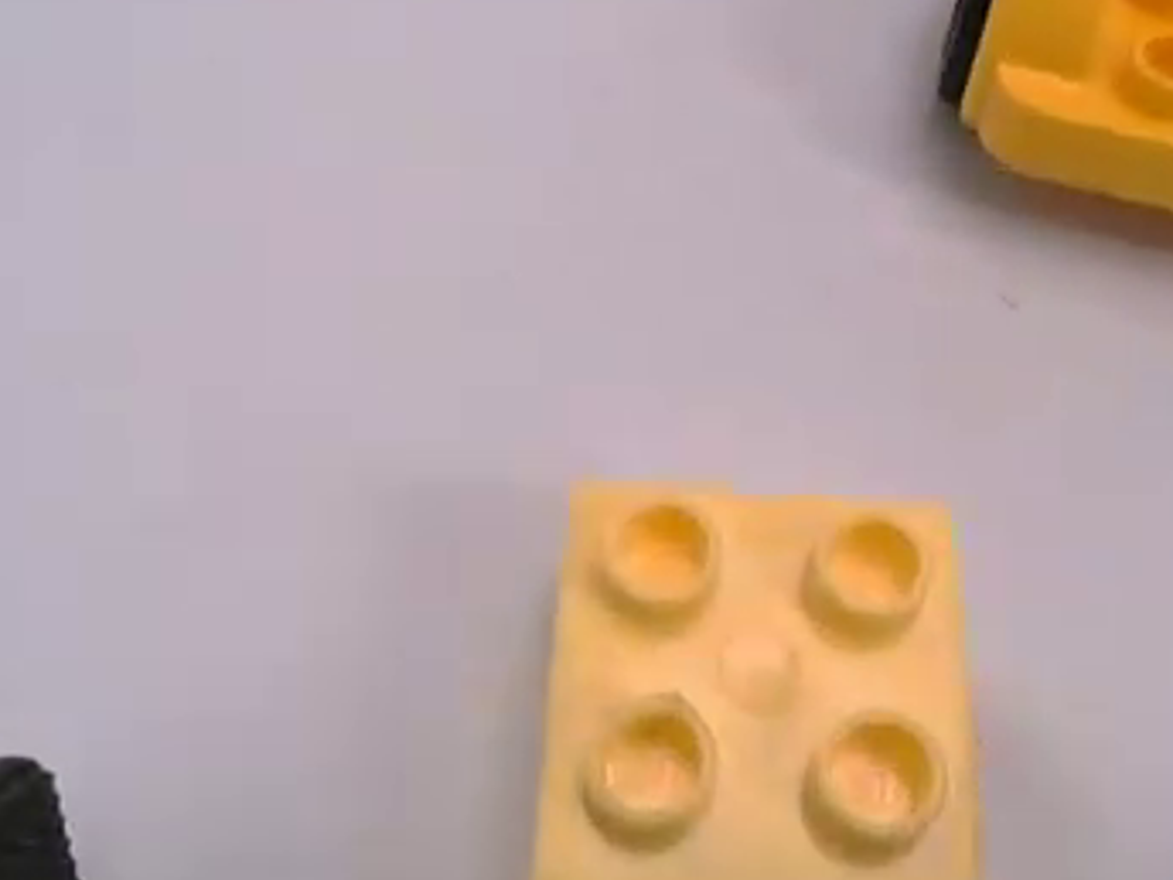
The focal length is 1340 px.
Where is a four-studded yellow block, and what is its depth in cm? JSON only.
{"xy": [758, 833], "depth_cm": 9.0}
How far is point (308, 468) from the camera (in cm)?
12.9
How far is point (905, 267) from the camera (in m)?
0.150
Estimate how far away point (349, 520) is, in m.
0.126
